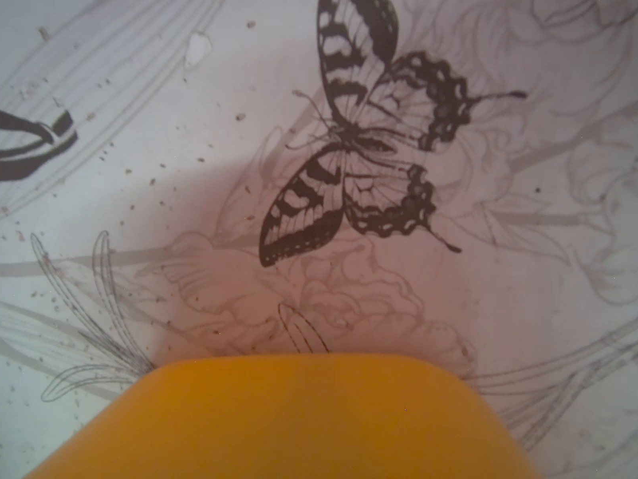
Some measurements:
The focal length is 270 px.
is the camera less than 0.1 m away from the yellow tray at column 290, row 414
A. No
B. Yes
B.
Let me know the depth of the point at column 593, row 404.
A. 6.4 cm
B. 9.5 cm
B.
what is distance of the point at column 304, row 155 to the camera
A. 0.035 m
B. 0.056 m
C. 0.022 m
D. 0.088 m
D.
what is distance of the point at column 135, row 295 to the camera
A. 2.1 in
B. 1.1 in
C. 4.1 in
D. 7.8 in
C.
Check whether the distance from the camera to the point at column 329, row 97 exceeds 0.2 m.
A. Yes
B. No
B.
